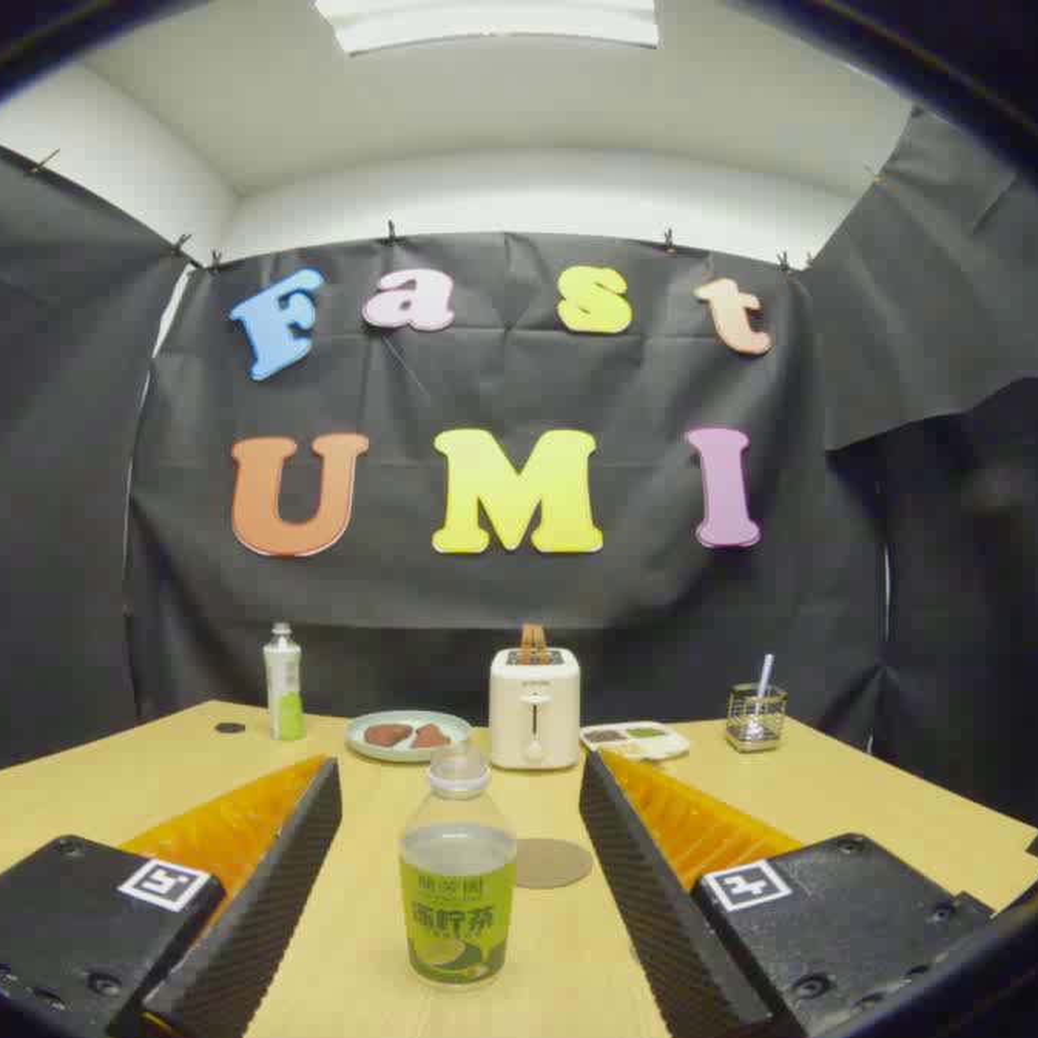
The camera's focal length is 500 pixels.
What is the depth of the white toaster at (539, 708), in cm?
65.9
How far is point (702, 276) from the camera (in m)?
0.997
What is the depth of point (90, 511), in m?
0.834
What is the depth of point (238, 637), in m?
0.945
